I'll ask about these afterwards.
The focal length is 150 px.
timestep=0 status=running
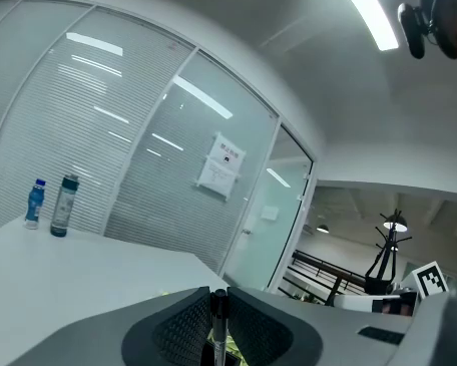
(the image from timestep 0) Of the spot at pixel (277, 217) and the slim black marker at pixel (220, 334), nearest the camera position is the slim black marker at pixel (220, 334).
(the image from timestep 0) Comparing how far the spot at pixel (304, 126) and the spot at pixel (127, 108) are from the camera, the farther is the spot at pixel (304, 126).
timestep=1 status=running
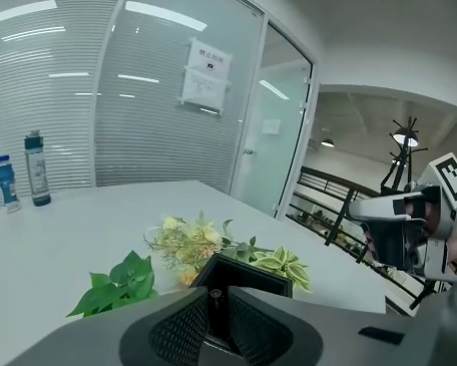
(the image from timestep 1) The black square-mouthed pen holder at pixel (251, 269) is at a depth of 13.9 centimeters.
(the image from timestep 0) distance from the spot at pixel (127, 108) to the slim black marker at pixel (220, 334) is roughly 128.4 centimeters
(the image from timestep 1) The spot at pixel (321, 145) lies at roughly 502.9 centimeters from the camera.
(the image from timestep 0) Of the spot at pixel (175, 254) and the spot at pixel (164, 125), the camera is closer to the spot at pixel (175, 254).
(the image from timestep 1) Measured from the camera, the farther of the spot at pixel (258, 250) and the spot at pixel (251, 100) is the spot at pixel (251, 100).
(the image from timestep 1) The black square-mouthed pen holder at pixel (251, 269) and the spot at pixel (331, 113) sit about 510.8 centimeters from each other.
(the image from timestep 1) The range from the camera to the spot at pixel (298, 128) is 186.5 centimeters.
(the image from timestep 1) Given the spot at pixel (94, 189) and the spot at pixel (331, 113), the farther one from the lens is the spot at pixel (331, 113).
